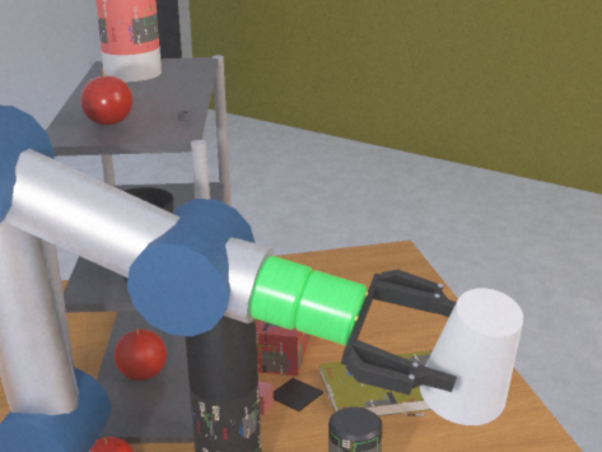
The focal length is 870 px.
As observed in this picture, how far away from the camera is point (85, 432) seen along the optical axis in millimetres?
929

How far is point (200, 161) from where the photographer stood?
40.78 inches

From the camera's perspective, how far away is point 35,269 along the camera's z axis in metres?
0.85

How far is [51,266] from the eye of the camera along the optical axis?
3.573ft

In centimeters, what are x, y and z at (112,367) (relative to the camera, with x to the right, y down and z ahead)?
(-30.2, 22.6, 137.5)

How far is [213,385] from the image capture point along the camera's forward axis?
1.04m

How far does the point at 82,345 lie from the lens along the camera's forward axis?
1.46m

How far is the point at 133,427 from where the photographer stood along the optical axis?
1.24m

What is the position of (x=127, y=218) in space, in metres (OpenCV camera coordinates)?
(-0.162, -0.007, 0.808)

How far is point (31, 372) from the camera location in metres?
0.88

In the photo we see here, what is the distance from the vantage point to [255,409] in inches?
42.92

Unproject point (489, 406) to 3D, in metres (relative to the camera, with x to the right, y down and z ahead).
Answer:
(0.169, 0.163, 0.794)

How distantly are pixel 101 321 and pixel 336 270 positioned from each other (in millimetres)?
463

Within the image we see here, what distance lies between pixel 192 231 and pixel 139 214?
0.179 ft

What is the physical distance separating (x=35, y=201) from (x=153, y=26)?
1.829ft
